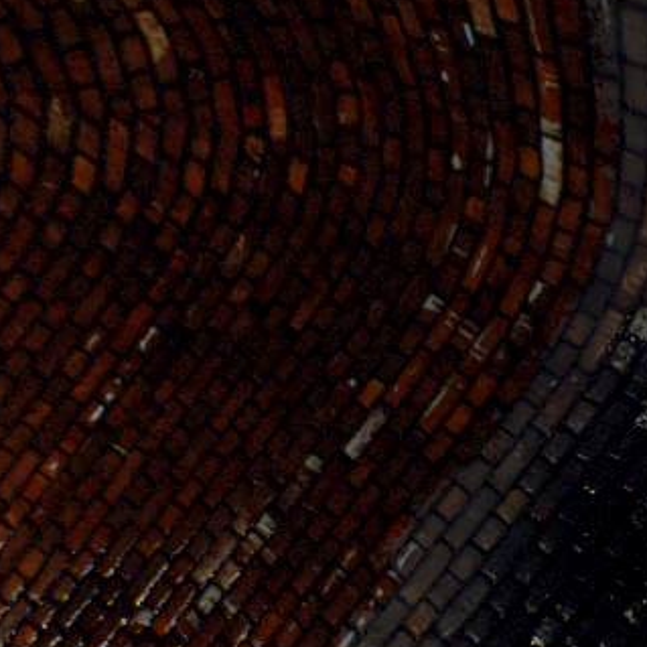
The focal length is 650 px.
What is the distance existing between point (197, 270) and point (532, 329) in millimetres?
1461

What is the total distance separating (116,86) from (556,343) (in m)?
1.95

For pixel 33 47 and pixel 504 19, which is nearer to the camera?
pixel 504 19

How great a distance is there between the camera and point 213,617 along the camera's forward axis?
102 inches

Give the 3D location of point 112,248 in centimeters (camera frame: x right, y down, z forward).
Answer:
(-88, -29, 301)

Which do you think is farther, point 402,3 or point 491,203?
point 491,203

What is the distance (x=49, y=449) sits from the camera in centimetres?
296

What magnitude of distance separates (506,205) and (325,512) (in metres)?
1.36

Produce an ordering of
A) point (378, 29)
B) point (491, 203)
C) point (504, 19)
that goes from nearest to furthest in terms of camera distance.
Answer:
point (504, 19)
point (378, 29)
point (491, 203)

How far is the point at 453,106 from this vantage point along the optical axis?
229 centimetres

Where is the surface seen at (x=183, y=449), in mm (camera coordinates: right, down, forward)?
(-599, 565, 2863)

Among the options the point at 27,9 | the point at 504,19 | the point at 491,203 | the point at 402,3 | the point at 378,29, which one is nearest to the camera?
the point at 504,19

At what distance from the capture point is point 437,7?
6.46 feet

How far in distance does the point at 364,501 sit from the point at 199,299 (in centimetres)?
115

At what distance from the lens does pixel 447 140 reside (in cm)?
244

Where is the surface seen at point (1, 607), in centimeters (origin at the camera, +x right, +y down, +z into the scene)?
(-142, 127, 288)

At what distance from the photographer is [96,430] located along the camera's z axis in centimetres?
295

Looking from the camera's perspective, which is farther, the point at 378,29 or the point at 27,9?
the point at 27,9

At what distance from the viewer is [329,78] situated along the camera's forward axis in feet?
8.39

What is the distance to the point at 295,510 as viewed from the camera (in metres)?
2.61

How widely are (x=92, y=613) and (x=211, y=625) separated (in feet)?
1.89

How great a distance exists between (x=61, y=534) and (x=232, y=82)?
6.59 feet

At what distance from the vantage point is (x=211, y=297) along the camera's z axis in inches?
117
